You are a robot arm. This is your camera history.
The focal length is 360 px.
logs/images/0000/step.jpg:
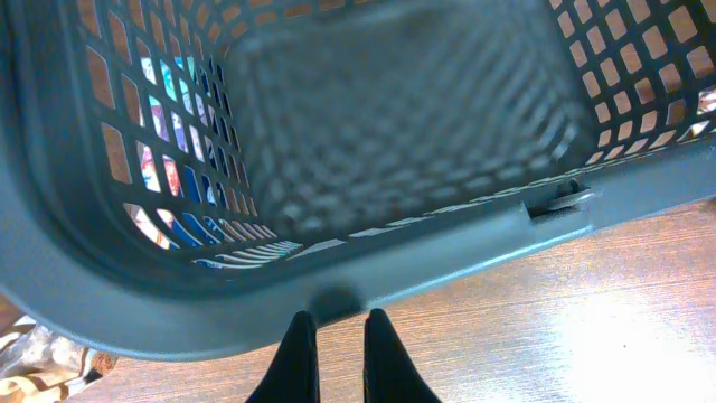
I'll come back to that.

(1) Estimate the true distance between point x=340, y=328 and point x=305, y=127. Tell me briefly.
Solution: Roughly 21 cm.
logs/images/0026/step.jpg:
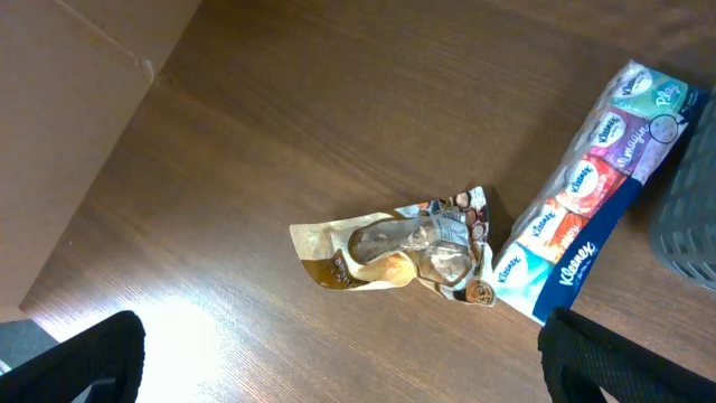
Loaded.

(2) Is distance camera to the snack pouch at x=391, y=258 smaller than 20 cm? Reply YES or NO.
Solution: NO
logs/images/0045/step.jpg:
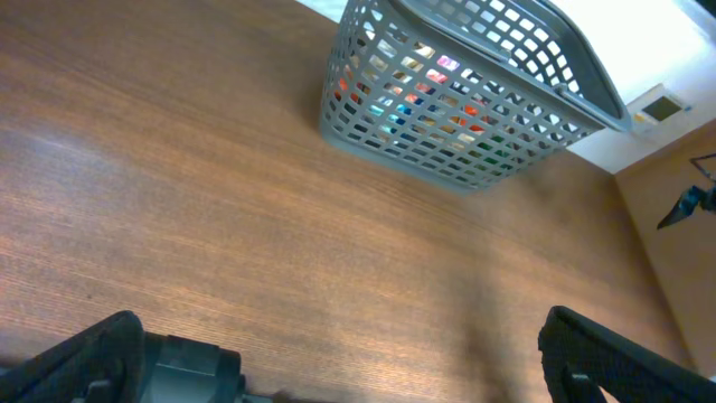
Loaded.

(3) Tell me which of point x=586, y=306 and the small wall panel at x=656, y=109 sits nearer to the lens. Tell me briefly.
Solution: Point x=586, y=306, by the look of it.
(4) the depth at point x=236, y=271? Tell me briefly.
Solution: I'd estimate 43 cm.
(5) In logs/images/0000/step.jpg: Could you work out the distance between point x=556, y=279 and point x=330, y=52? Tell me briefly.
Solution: The distance is about 34 cm.
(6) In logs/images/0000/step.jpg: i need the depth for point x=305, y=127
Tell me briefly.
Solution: The depth is 37 cm.
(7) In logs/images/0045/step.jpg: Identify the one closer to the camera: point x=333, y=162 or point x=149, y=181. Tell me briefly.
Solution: Point x=149, y=181 sits closer.
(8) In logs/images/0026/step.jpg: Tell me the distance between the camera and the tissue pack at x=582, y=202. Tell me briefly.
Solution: 34 cm from the camera.
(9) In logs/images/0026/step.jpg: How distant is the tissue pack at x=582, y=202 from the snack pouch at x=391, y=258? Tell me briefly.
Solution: Around 19 cm, point to point.
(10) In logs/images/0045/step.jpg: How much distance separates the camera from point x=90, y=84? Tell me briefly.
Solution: It's 46 cm away.
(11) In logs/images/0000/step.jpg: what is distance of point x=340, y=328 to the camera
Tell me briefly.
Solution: The camera is 37 cm from point x=340, y=328.
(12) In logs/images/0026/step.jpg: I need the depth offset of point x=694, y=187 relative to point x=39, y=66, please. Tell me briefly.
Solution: That's about -12 cm.
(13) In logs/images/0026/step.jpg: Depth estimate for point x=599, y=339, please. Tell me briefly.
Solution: It's 7 cm away.
